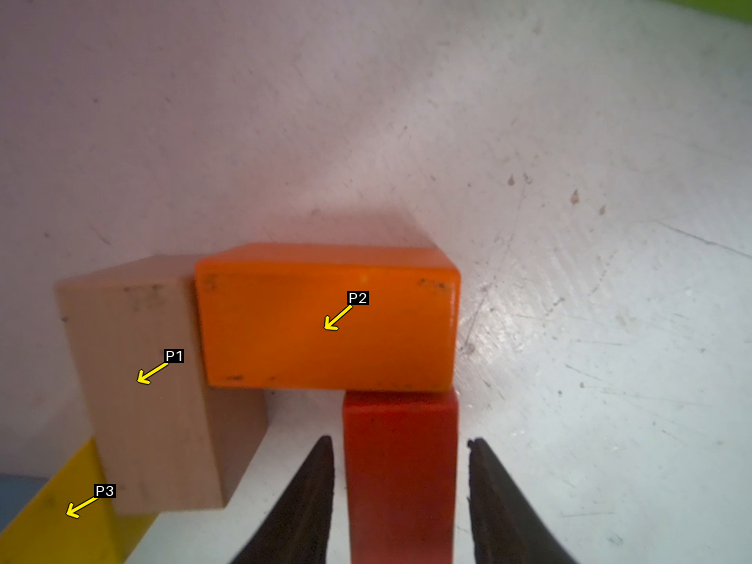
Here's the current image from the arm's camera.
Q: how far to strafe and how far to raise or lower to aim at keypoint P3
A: left by 8.8 cm, then down by 0.3 cm
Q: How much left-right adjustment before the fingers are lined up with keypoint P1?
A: left by 6.2 cm
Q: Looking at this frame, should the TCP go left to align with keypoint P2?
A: yes
